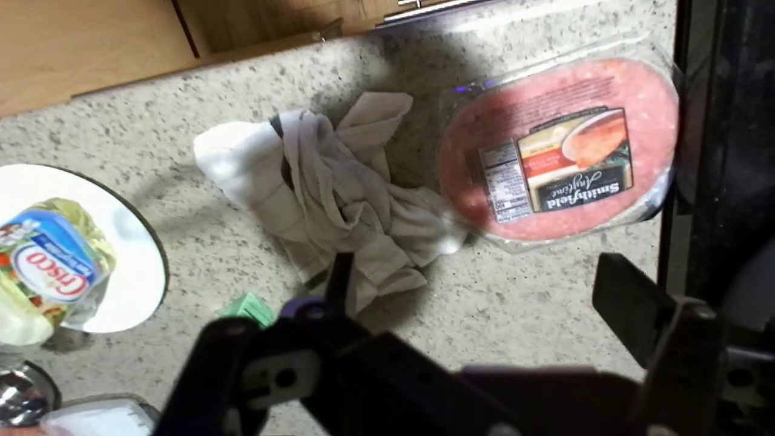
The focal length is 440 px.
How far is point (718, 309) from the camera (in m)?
0.425
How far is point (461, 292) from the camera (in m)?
0.505
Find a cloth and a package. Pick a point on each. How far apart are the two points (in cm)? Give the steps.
Cloth: pixel (297, 170), depth ~ 37.3 cm
Package: pixel (555, 149), depth ~ 41.1 cm
Offset across the image ~ 23.2 cm
Depth offset = 41.1 - 37.3 = 3.8 cm
Total distance = sqrt(offset across the image**2 + depth offset**2) = sqrt(23.2**2 + 3.8**2) = 23.5 cm
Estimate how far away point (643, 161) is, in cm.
41.6
